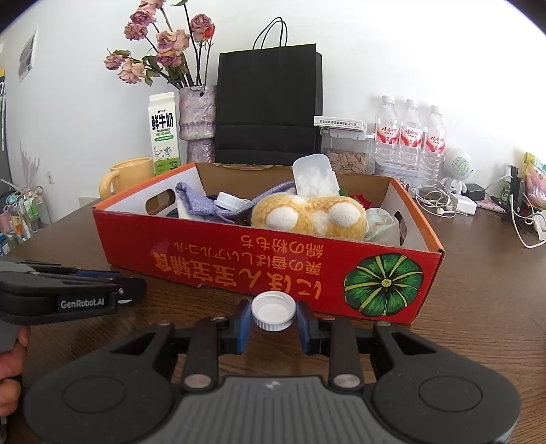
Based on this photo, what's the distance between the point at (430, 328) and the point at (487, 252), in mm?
238 millimetres
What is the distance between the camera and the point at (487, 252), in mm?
Roughly 294 millimetres.
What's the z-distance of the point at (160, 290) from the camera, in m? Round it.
That's 0.22 metres.
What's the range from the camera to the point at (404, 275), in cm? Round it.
16 centimetres, roughly.
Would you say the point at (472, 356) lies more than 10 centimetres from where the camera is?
Yes.
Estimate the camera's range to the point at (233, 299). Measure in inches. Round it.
Its depth is about 8 inches.
